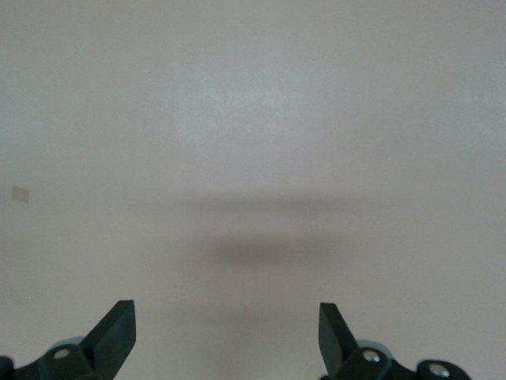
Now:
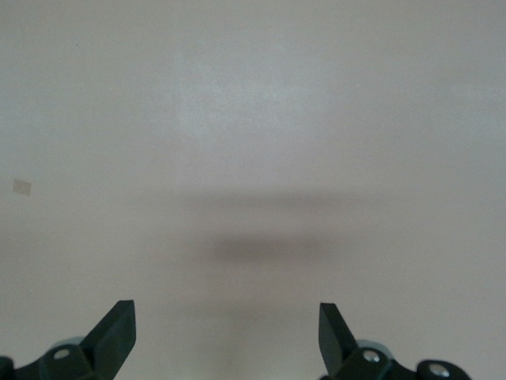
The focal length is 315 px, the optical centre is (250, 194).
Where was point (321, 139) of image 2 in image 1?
[318, 145]
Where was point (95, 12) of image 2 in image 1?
[93, 20]
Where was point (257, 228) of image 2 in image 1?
[256, 234]
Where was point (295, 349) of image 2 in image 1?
[294, 355]
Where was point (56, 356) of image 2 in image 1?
on the gripper
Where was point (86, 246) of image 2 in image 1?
[84, 253]
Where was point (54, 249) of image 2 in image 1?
[53, 256]
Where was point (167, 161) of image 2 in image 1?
[166, 168]
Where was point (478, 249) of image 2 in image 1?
[476, 254]
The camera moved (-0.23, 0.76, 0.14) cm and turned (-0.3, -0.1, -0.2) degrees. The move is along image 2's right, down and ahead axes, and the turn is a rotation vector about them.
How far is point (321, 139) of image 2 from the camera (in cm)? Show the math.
Match in image 1: (318, 145)
Lens distortion: small
With the camera's turn undone = (318, 145) rotated by (0.3, 0.1, 0.2) degrees = (319, 144)
Disparity in y = 144 − 139 = 5 px, too small to triangulate
Estimated depth ≈ 53.0 cm
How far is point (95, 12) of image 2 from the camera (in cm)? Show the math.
Match in image 1: (93, 20)
Lens distortion: small
With the camera's turn undone = (93, 20) rotated by (0.3, 0.1, 0.2) degrees = (94, 17)
Disparity in y = 17 − 12 = 5 px, too small to triangulate
Estimated depth ≈ 49.8 cm
